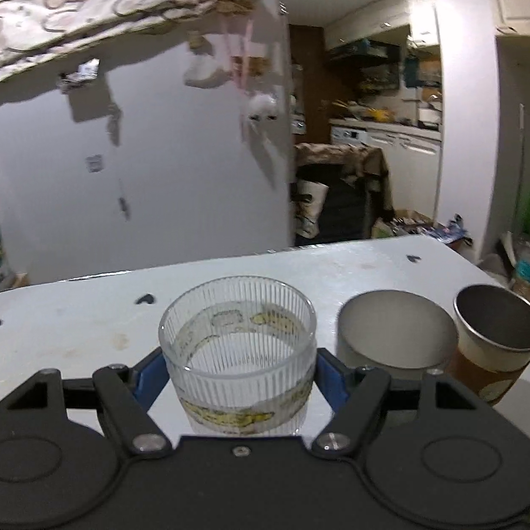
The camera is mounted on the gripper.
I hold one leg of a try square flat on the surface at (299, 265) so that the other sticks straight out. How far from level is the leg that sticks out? 90 deg
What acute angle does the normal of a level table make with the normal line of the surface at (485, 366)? 82 deg
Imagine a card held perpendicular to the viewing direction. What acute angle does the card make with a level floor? 62 deg
